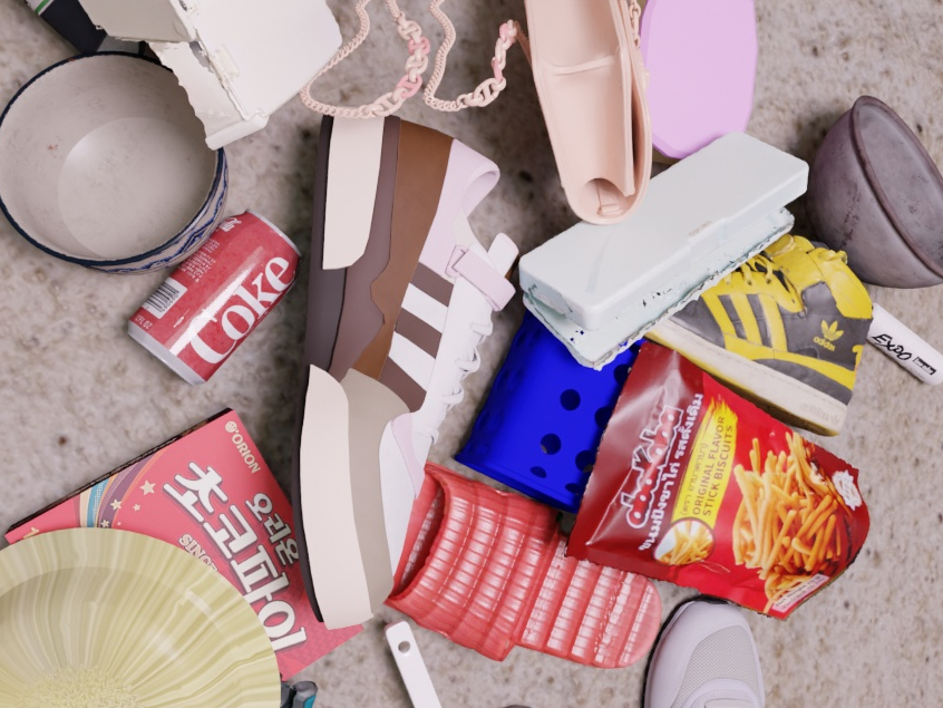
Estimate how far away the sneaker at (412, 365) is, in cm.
58.2
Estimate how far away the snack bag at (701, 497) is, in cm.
65.9
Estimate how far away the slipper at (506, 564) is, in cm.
65.8
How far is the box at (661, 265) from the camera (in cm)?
62.4
